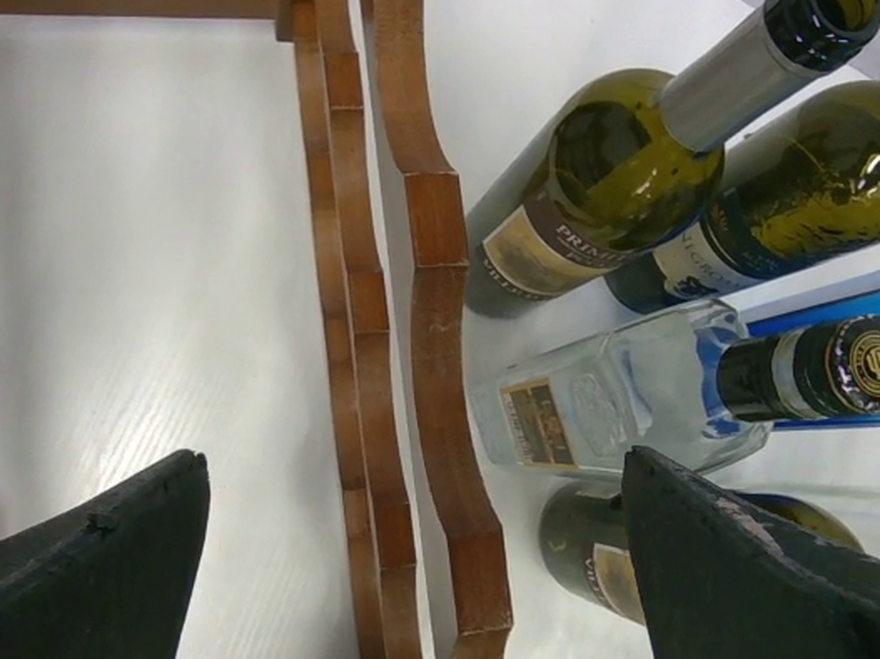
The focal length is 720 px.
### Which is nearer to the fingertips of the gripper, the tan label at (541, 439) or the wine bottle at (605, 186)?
wine bottle

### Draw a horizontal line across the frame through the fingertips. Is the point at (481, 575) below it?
yes

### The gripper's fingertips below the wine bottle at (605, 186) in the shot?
yes

